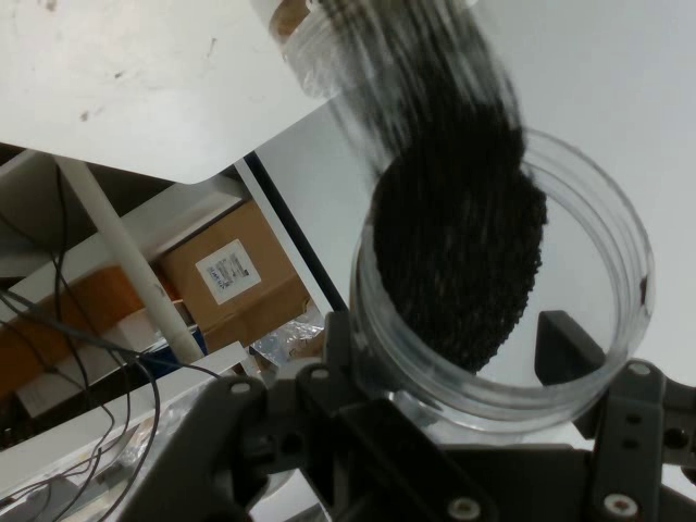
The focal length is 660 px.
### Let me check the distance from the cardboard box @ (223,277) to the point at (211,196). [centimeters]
About 18.7 centimeters

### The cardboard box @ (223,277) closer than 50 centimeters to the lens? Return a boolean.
False

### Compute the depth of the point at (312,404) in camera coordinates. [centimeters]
About 13.5 centimeters

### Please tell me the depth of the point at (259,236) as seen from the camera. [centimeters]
About 123.5 centimeters

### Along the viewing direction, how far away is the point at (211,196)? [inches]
About 44.7 inches

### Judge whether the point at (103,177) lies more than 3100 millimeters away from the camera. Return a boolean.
False

